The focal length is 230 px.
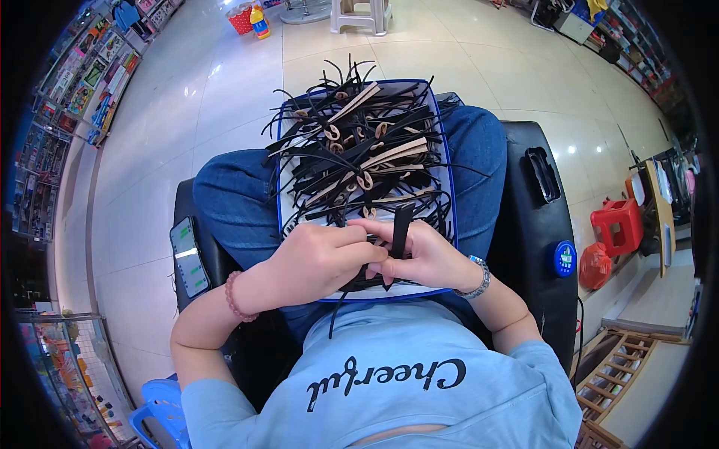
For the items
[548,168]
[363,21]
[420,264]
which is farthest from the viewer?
[363,21]

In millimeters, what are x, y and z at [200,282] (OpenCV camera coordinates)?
(-300, 106, 350)

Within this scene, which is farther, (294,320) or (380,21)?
(380,21)

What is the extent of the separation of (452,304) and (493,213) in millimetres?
179

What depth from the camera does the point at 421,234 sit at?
0.729 ft

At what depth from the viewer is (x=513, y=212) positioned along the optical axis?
1.203 ft

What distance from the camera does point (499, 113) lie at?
947mm

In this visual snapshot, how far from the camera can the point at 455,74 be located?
3.360 ft

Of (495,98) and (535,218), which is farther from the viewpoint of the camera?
(495,98)

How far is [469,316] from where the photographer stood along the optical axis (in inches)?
13.81

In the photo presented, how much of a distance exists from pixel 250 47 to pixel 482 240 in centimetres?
183.6

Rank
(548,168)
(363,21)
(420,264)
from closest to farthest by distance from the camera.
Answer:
(420,264) < (548,168) < (363,21)

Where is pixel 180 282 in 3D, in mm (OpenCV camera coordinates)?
(-366, 114, 354)

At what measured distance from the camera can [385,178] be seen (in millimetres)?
375

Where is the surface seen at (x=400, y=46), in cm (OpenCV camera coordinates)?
(25.1, -109.8, 106.5)

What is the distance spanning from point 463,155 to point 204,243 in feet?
1.645

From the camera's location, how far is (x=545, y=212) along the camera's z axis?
13.22 inches

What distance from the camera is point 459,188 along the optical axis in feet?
1.159

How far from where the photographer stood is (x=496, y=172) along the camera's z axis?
1.101 ft

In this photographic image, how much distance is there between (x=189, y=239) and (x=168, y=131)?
1442mm

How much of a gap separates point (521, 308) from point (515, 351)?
3.81 inches

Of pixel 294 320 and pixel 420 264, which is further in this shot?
pixel 294 320

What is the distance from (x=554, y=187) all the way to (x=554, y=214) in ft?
0.175
